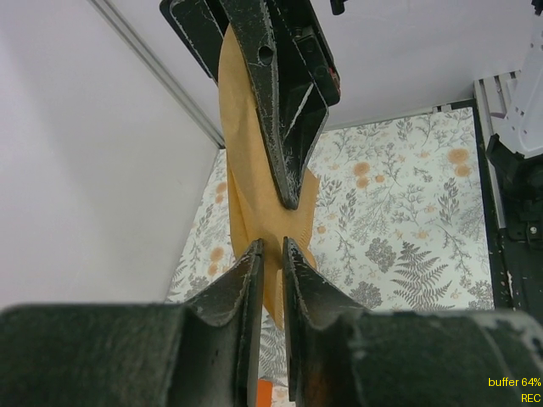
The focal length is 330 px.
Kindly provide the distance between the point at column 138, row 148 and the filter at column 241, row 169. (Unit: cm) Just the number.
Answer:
74.2
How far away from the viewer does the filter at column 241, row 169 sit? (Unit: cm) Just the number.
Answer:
16.5
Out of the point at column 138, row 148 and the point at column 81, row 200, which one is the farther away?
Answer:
point at column 138, row 148
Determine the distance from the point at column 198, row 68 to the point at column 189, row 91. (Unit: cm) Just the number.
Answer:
8.8
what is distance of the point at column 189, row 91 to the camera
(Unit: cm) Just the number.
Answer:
94.3
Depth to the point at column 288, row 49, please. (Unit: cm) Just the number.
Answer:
18.9
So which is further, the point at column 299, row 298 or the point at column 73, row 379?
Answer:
point at column 299, row 298
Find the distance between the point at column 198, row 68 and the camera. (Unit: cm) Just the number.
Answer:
87.5
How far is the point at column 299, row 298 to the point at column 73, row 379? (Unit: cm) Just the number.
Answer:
6.0
